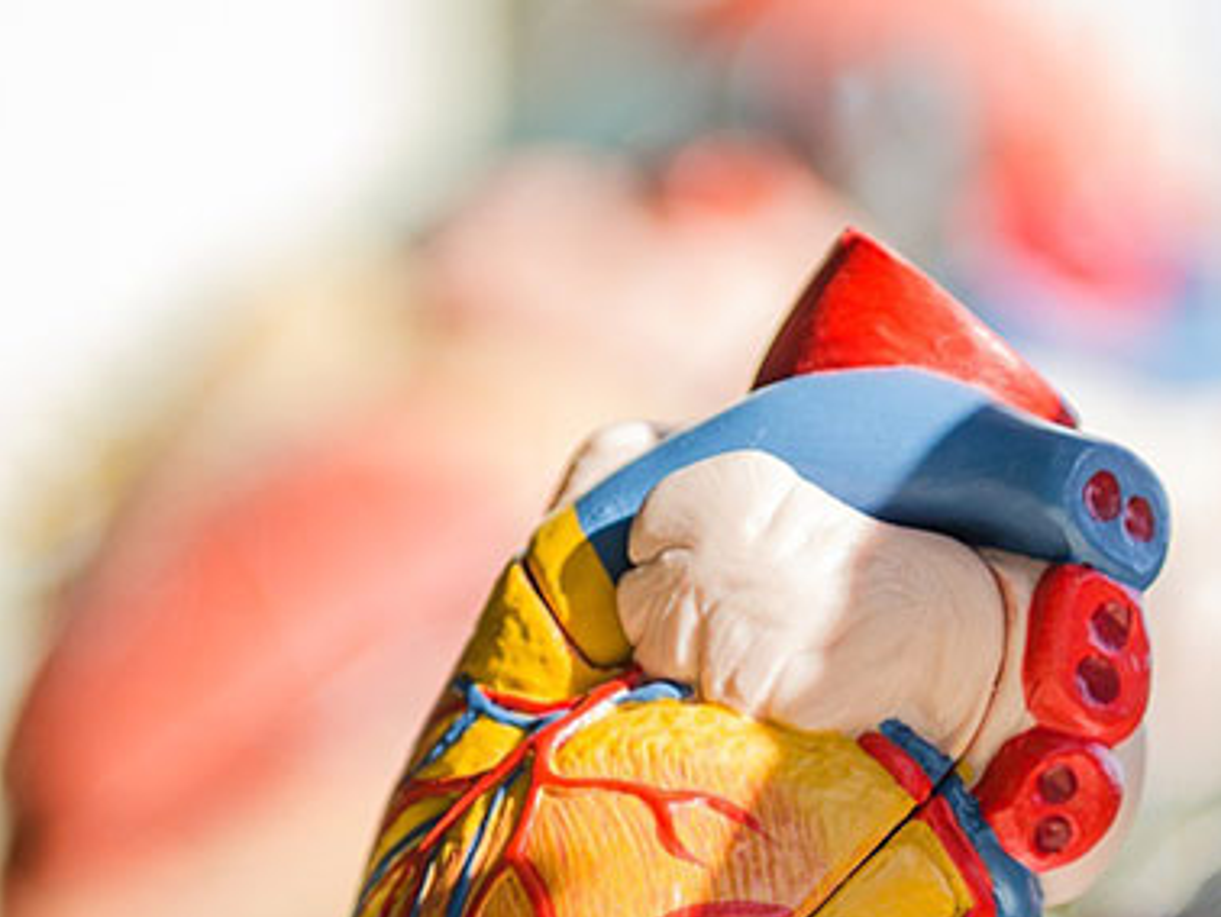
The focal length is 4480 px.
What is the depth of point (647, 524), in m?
0.505
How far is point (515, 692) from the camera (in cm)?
51.1
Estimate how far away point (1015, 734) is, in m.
0.506
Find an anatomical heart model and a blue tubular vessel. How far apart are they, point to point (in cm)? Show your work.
Anatomical heart model: pixel (738, 795), depth ≈ 49.1 cm
Blue tubular vessel: pixel (918, 469), depth ≈ 50.5 cm
Offset across the image ≈ 4.2 cm
Depth offset = 50.5 − 49.1 = 1.4 cm
Straight-line distance = √(offset across the image² + depth offset²) = √(4.2² + 1.4²) = 4.4 cm
